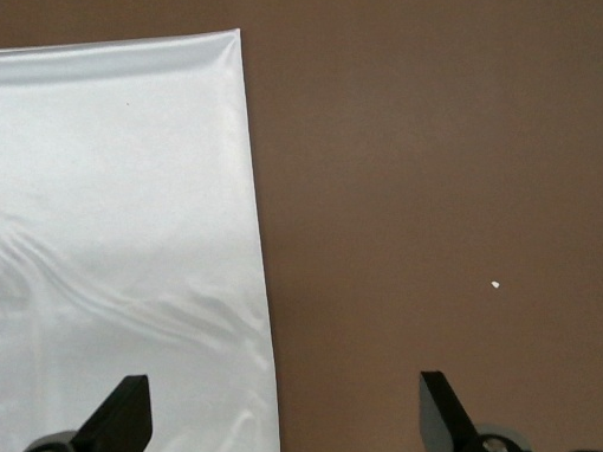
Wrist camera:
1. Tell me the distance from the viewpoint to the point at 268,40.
Around 568 mm
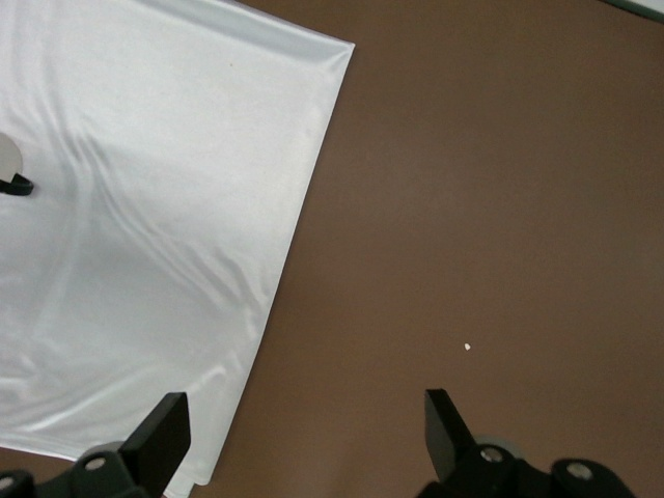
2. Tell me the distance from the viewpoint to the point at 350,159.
Around 564 mm
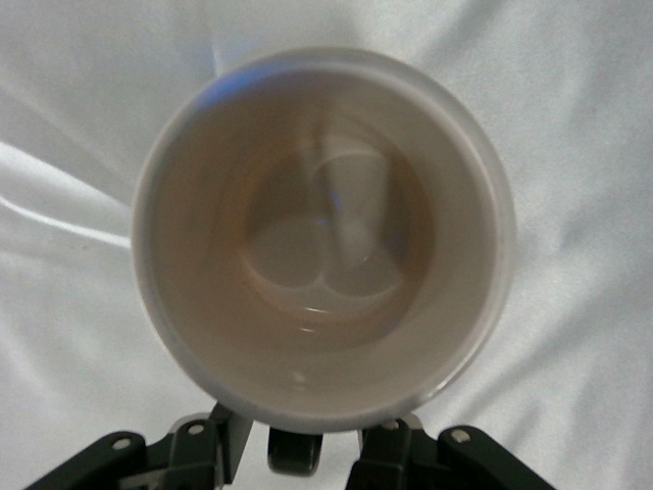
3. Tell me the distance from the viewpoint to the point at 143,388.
Around 188 mm
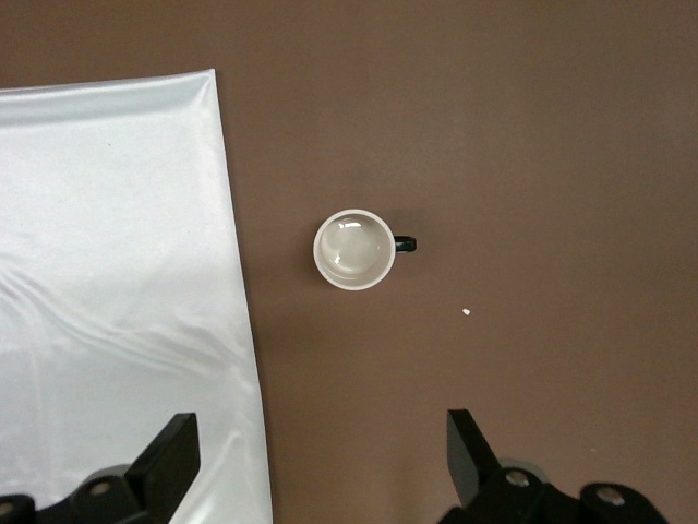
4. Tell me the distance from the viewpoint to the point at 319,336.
Around 590 mm
